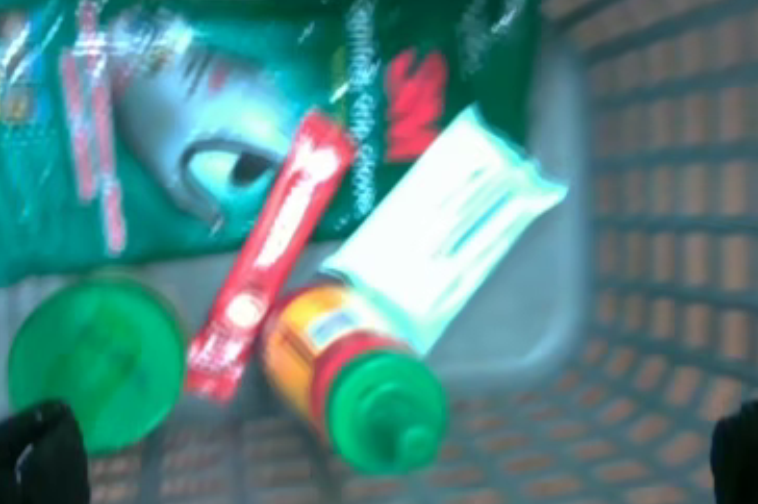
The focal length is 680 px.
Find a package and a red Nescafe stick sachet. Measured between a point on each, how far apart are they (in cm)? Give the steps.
Package: pixel (423, 250), depth ≈ 35.7 cm
Red Nescafe stick sachet: pixel (321, 150), depth ≈ 34.6 cm
Difference in the image plane ≈ 7.4 cm
Depth difference = 35.7 - 34.6 = 1.1 cm
Straight-line distance = √(difference in the image plane² + depth difference²) = √(7.4² + 1.1²) = 7.5 cm
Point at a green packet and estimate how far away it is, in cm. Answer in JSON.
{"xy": [128, 92], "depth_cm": 30.9}
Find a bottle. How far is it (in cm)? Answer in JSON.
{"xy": [355, 382], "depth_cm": 22.3}
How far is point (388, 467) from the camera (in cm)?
21.6
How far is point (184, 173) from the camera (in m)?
0.33
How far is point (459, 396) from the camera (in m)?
0.38
